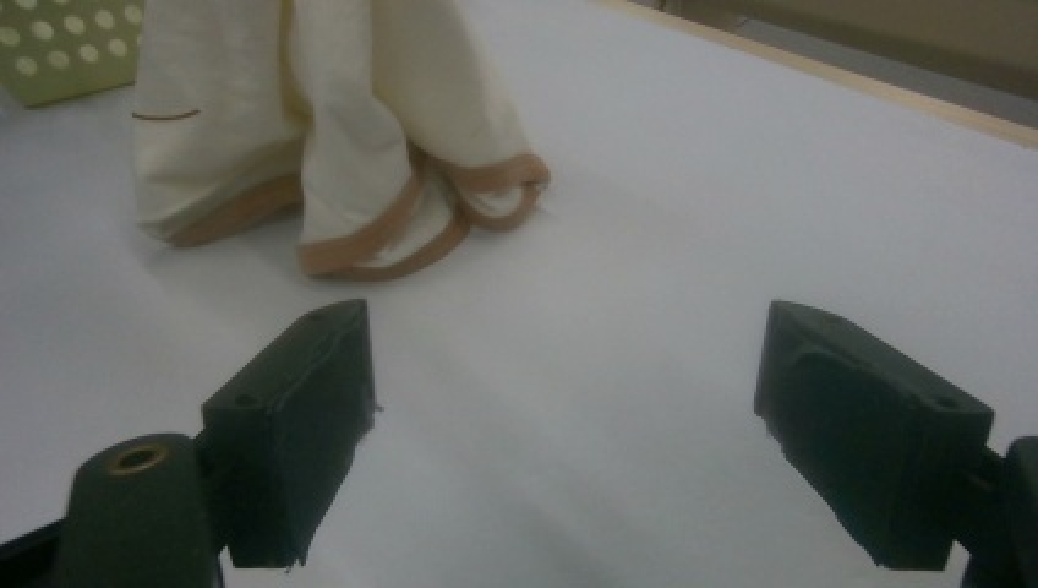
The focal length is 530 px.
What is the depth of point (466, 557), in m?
0.143
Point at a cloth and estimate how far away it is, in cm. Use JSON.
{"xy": [304, 135], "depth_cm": 20.1}
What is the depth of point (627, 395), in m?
0.182
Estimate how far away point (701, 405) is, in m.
0.181
